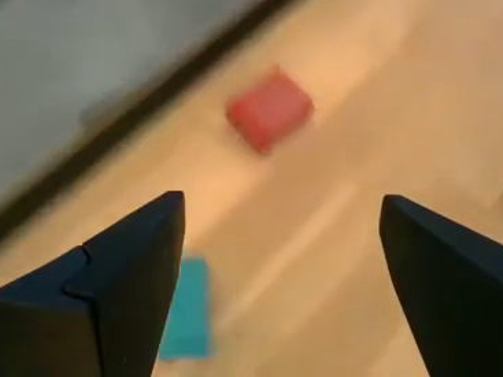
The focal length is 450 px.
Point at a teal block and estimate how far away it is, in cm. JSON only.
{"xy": [185, 343], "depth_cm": 28.5}
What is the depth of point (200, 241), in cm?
32.9
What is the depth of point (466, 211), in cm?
33.3
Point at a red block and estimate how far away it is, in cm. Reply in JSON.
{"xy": [270, 110], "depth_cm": 34.7}
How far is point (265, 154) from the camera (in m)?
0.358
